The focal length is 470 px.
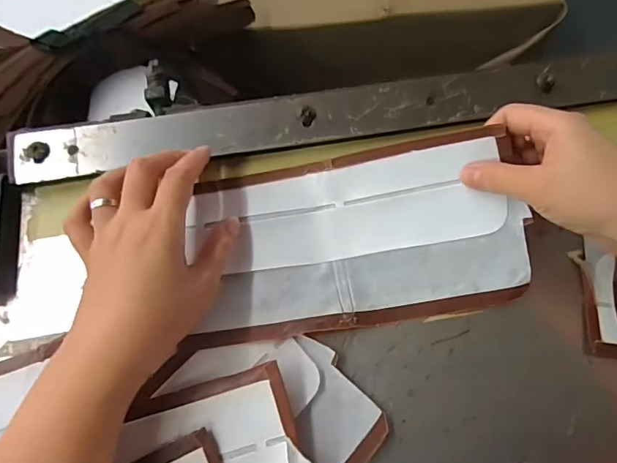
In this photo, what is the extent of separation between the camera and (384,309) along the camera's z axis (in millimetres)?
304

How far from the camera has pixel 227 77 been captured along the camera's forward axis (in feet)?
2.025

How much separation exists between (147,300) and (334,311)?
11.1 cm

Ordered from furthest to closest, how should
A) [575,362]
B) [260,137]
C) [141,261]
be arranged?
[260,137] > [575,362] > [141,261]

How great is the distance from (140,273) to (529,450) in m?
0.246

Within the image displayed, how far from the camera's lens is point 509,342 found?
29.0cm

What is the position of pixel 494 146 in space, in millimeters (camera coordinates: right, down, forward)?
(115, -52, 282)

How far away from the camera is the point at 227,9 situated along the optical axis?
0.524 meters

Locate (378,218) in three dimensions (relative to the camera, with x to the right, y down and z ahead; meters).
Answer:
(0.048, -0.009, 0.313)

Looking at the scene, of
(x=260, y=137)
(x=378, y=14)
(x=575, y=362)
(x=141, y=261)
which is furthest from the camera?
(x=378, y=14)

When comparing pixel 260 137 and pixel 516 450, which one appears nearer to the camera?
pixel 516 450

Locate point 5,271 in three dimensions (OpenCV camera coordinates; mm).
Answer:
(-194, 26, 323)

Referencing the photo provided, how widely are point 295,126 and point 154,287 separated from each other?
0.491 feet

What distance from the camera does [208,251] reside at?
291mm

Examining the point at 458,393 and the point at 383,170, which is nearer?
the point at 458,393

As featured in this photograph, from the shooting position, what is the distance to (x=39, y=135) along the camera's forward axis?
339 mm

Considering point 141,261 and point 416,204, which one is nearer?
point 141,261

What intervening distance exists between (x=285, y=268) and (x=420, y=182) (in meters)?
0.106

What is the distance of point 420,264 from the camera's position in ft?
1.002

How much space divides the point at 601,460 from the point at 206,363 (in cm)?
24.2

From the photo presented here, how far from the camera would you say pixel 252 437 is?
0.867 ft

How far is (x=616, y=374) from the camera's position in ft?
0.928

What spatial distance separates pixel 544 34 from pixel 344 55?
254 mm
